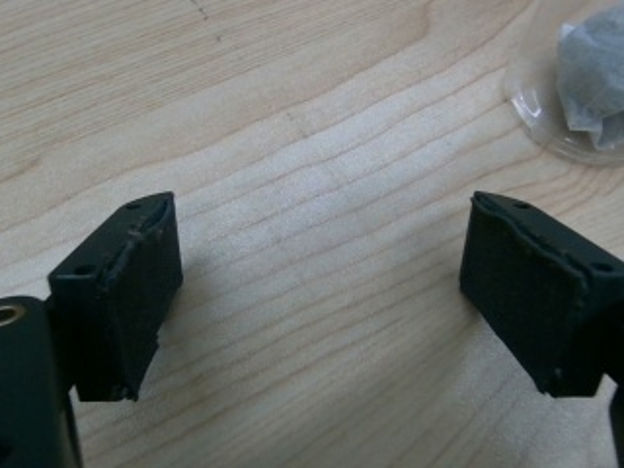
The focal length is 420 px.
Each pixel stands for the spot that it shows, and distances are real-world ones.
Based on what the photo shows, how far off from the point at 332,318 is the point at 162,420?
0.141ft

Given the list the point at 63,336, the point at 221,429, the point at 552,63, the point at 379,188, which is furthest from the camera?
the point at 552,63

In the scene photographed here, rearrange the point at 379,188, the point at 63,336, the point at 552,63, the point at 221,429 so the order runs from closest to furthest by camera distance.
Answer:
1. the point at 63,336
2. the point at 221,429
3. the point at 379,188
4. the point at 552,63

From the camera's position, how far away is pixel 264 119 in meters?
0.12

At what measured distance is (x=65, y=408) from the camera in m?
0.05

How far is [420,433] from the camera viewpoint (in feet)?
0.30

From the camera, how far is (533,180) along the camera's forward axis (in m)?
0.12

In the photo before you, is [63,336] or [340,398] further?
[340,398]

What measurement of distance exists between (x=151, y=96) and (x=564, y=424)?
135mm

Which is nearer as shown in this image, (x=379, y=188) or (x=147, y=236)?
(x=147, y=236)

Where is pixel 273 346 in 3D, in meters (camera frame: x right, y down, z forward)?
(-0.009, 0.026, 0.096)

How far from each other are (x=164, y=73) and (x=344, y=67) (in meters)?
0.06

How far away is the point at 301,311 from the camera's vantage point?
3.94 inches

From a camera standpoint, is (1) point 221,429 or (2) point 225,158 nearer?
(1) point 221,429

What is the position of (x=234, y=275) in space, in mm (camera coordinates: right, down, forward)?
(-19, 10, 103)

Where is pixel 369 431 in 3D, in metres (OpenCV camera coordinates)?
(0.012, 0.042, 0.090)

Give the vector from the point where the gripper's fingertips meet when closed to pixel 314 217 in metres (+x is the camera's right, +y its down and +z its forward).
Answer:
(0.000, 0.000, 0.003)

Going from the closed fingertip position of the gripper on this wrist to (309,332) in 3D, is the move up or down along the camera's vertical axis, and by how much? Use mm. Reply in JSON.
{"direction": "down", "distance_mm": 27}

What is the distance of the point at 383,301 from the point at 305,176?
39 millimetres

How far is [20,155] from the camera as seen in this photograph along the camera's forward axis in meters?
0.11

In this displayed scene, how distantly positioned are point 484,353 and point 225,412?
60 mm

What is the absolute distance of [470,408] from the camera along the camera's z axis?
0.09 m

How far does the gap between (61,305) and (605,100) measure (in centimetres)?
13.0

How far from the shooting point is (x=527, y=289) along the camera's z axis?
0.07 m

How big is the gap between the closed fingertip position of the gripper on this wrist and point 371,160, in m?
0.03

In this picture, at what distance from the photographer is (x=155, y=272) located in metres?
0.08

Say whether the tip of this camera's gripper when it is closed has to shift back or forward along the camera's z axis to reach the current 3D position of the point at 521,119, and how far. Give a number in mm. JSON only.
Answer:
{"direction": "forward", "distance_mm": 20}
